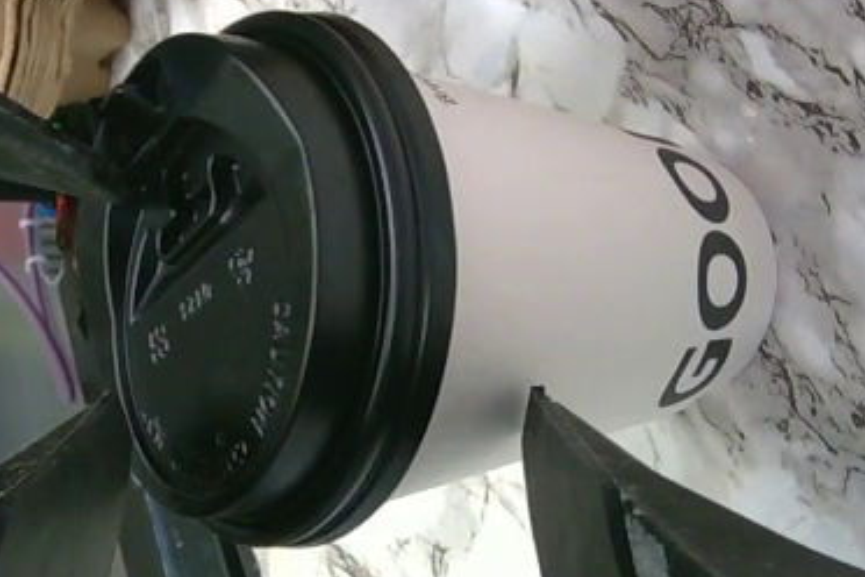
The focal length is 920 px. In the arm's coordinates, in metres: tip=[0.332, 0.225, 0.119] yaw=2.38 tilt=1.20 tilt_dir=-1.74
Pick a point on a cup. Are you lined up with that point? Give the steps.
Cup: pixel (587, 280)
Going straight down, the gripper lands at: (322, 427)
Gap right in the image ≈ 0.023 m
Gap up in the image ≈ 0.023 m
Image right, in the arm's axes = (cos(yaw), sin(yaw)) = (cos(2.38), sin(2.38)) = (-0.724, 0.690)
Image up, in the arm's axes = (-sin(yaw), cos(yaw)) = (-0.690, -0.724)
Move = gap right × image right + gap up × image up = 0.023 × (-0.724, 0.690) + 0.023 × (-0.690, -0.724) = (-0.033, -0.001) m
Target = tip + move = (0.332, 0.225) + (-0.033, -0.001) = (0.299, 0.224) m
Distance to move = √((-0.033)² + (-0.001)²) = 0.033 m
Lined up (within 0.02 m)? 0.033 ≥ 0.02, so no
